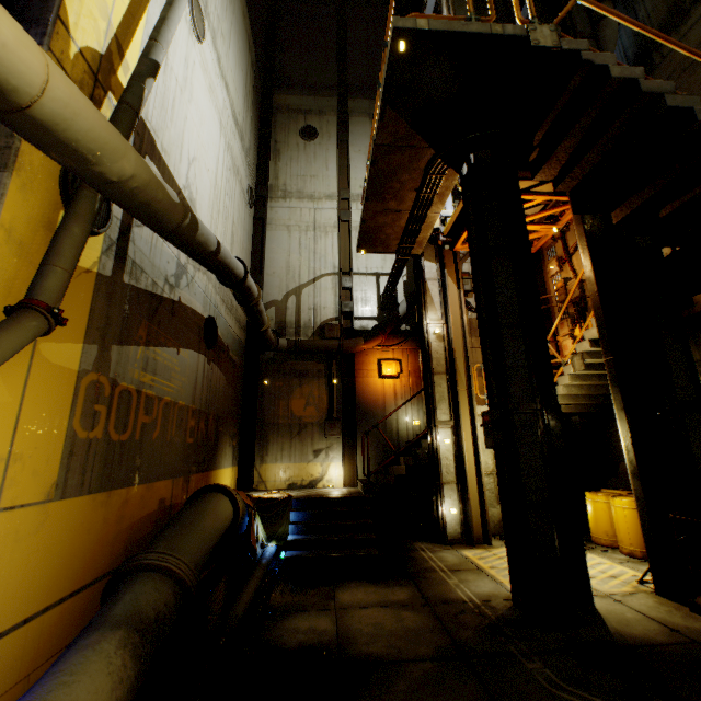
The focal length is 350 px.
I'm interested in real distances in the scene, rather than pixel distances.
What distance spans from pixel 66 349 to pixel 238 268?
3.24 m

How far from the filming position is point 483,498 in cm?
920

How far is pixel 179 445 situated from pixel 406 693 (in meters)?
5.34

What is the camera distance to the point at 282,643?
4570 mm

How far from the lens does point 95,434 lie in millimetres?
4344

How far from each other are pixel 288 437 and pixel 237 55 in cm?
1263

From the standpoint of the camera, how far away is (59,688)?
2482 mm

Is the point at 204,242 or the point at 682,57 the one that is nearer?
the point at 204,242

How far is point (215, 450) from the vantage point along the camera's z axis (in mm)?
9055

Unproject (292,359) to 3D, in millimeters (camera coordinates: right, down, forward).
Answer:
(-2082, 337, 12688)

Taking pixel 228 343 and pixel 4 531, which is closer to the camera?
pixel 4 531

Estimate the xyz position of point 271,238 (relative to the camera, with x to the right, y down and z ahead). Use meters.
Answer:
(-3.16, -4.47, 13.95)

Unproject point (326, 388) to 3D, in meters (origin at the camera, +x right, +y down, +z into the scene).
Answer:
(-0.84, 1.35, 12.49)

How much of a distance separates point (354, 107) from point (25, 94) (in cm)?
1718

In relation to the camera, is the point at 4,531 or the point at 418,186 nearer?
the point at 4,531

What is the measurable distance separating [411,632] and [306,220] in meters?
13.4

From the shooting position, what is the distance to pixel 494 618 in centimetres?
512

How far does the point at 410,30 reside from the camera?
16.5 ft

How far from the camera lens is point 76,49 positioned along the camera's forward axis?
400 cm

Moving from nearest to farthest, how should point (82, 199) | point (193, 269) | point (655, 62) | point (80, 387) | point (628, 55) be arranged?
point (82, 199)
point (80, 387)
point (193, 269)
point (655, 62)
point (628, 55)

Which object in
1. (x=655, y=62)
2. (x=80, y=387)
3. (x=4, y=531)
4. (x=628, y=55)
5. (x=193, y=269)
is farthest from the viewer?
(x=628, y=55)

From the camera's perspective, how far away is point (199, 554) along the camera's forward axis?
4387 mm

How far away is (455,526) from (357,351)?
6106 millimetres
